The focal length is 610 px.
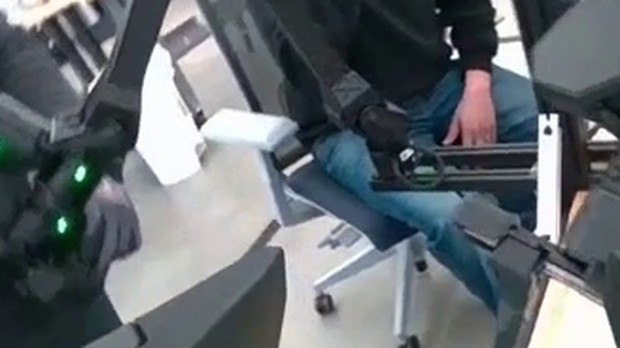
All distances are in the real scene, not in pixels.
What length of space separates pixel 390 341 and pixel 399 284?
0.163 m

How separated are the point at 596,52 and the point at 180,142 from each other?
2.971m

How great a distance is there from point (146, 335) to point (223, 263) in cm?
239.5

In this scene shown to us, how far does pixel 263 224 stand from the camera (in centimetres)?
253.7

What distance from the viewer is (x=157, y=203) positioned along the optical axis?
3.107 m

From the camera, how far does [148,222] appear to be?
9.779ft

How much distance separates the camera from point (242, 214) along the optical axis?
2668 millimetres

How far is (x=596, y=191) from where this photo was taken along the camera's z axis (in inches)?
11.93

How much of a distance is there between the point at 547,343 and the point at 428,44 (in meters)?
0.949

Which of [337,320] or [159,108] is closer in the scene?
[337,320]

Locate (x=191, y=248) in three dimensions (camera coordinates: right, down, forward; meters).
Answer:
(-0.477, 0.308, 2.620)

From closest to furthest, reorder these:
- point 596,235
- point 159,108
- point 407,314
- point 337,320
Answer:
point 596,235, point 407,314, point 337,320, point 159,108

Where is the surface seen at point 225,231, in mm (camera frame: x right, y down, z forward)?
(-340, 240, 2625)

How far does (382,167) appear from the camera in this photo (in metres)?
0.818

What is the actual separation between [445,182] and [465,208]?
0.459 m

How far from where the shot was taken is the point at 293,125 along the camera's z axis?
1.372 m

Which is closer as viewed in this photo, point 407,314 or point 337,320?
point 407,314

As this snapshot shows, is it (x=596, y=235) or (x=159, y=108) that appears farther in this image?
(x=159, y=108)

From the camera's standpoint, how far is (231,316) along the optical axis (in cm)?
8.2

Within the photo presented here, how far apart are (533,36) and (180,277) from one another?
6.874 feet

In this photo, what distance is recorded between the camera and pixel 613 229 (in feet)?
0.934

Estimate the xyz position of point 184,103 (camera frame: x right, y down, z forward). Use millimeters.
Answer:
(-642, -371, 3309)

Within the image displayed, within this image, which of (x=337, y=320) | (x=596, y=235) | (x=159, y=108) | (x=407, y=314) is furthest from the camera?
(x=159, y=108)
